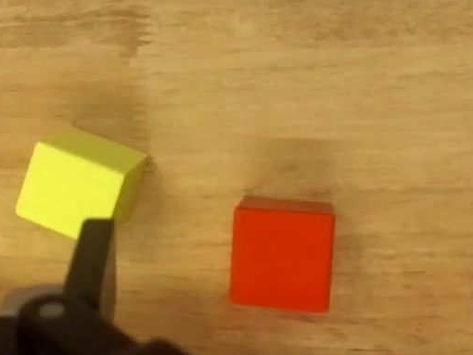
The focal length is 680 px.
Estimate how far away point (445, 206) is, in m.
0.23
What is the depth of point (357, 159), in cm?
24.0
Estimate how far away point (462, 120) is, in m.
0.23
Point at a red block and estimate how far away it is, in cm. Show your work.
Location: (283, 229)
Edges: (278, 307), (285, 200)
Span in pixels = √((285 − 278)² + (307 − 200)²) = 107 px
Actual span ≈ 3.5 cm
Distance from the camera = focal length × actual span / span in pixels = 680 × 3.5 / 107 = 22.2 cm
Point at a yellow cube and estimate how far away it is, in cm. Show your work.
Location: (85, 169)
Edges: (28, 167), (132, 202)
Span in pixels = √((132 − 28)² + (202 − 167)²) = 110 px
Actual span ≈ 3.9 cm
Distance from the camera = focal length × actual span / span in pixels = 680 × 3.9 / 110 = 24.1 cm
